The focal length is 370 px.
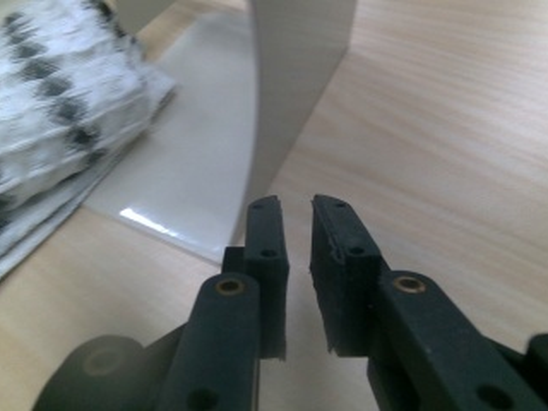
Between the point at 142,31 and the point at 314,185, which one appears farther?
the point at 142,31

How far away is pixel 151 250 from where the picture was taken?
13.3 centimetres

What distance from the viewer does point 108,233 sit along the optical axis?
136 millimetres

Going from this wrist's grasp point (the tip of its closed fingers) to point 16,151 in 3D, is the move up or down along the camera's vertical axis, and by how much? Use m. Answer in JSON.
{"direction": "up", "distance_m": 0.024}

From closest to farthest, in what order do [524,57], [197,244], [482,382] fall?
[482,382] < [197,244] < [524,57]

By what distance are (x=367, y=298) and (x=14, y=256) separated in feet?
0.416

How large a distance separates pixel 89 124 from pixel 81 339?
2.88 inches

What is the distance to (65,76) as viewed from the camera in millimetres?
129

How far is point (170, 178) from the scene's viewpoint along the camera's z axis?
0.149 metres

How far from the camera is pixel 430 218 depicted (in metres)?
0.140

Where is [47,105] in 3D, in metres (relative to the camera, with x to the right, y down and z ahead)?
(-0.077, -0.034, 0.124)

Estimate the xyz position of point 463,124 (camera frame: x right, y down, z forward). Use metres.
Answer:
(0.083, -0.036, 0.165)

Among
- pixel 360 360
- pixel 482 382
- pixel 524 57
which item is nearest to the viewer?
pixel 482 382

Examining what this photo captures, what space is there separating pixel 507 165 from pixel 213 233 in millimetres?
122

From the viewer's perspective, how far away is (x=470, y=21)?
20.6 centimetres

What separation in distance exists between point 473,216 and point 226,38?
14.9 cm

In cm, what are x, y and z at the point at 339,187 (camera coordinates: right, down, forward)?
(2.6, -0.7, 14.8)

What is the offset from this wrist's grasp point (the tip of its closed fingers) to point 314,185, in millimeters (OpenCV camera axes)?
(10, -14, 36)

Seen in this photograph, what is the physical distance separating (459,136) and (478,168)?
0.018 meters

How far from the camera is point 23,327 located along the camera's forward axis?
118 mm

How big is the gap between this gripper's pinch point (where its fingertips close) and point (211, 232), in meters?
0.038

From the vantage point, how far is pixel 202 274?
5.04 inches

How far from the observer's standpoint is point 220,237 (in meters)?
0.135

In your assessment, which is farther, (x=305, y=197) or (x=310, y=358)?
(x=305, y=197)

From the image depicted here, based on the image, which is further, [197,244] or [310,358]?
[197,244]

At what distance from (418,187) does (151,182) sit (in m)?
0.106

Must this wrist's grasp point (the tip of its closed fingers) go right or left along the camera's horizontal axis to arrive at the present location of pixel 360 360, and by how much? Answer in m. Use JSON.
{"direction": "right", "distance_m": 0.021}
